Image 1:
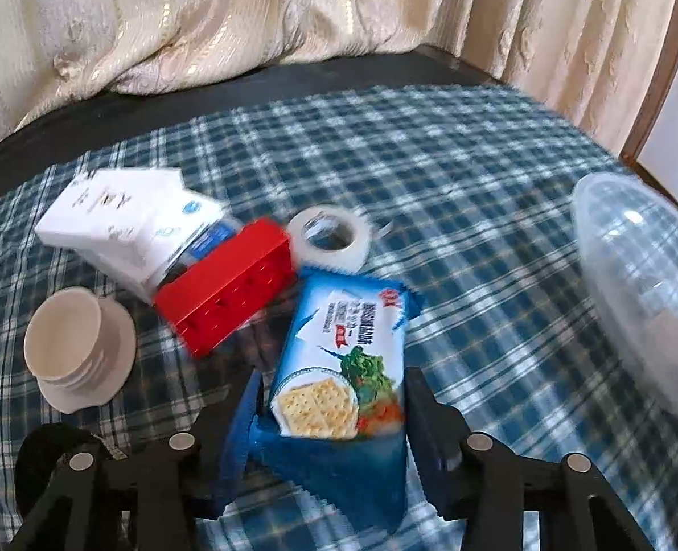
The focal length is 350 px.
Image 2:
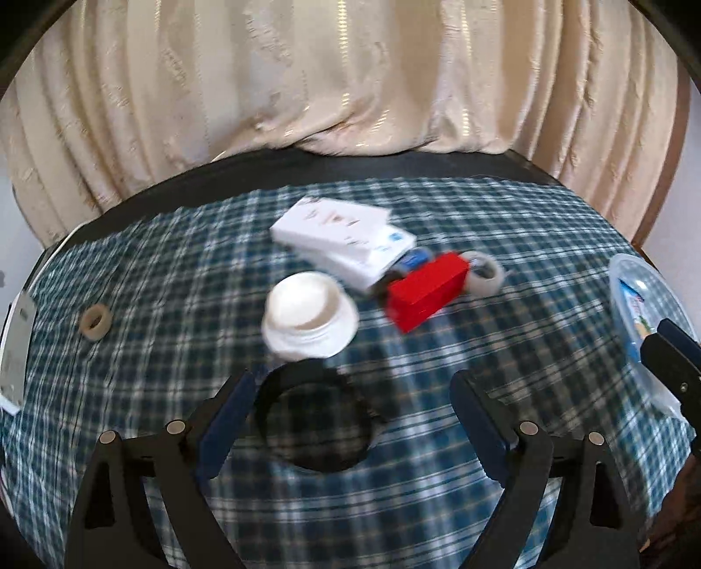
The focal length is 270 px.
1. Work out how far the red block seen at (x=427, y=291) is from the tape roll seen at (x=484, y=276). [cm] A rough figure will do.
8 centimeters.
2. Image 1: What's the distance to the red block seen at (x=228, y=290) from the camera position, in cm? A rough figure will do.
14 centimeters.
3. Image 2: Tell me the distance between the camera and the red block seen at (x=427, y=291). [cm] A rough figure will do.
16 centimeters.
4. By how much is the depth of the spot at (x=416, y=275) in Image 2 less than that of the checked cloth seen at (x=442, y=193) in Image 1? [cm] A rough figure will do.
5 centimeters.
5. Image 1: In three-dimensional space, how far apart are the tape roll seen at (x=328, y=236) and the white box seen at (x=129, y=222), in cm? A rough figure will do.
11 centimeters.
